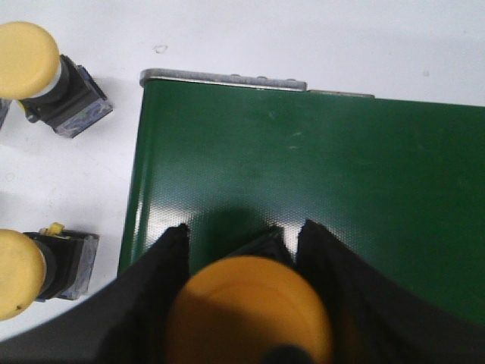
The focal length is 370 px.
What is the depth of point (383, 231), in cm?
16.7
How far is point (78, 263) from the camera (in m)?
0.204
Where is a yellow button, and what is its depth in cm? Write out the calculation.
Position in the image: (29, 52)
Edges: (29, 23), (29, 96)
Apparent span = 96 - 23 = 73 px
True span ≈ 3.5 cm
Depth = focal length · true span / apparent span = 370 · 3.5 / 73 = 17.7 cm
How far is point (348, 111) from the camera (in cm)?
17.6
